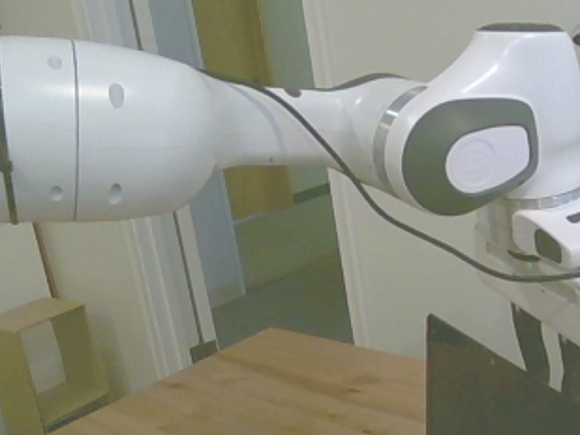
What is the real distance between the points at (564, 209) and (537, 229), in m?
0.028
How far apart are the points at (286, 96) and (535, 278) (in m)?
0.258
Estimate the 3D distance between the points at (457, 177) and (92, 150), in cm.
24.0
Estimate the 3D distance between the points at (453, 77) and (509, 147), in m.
0.065
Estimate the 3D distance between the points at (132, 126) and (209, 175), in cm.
7.2
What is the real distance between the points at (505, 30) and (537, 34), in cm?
2.3
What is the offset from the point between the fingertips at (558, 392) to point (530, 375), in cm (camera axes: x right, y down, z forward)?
-2.3, -1.3, 1.7
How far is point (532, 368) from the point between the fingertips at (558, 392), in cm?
3.3
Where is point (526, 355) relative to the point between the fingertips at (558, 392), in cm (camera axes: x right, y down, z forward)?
-2.8, -3.4, 1.1
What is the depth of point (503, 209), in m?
0.598
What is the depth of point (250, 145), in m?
0.563
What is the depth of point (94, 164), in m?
0.405
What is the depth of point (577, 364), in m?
0.639
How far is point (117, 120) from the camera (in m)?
0.405
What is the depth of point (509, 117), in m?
0.523
